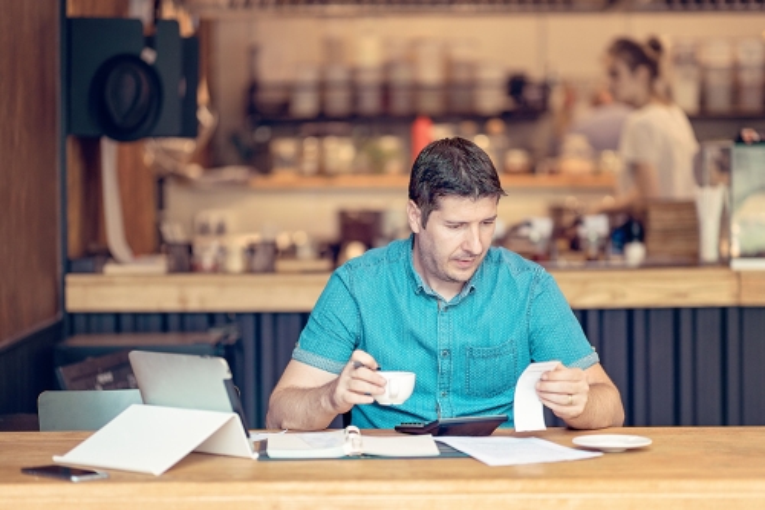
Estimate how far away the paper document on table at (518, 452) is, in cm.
208.0
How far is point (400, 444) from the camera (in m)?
2.113
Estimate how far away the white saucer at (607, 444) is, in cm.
210.7
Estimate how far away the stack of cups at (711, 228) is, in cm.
420.3
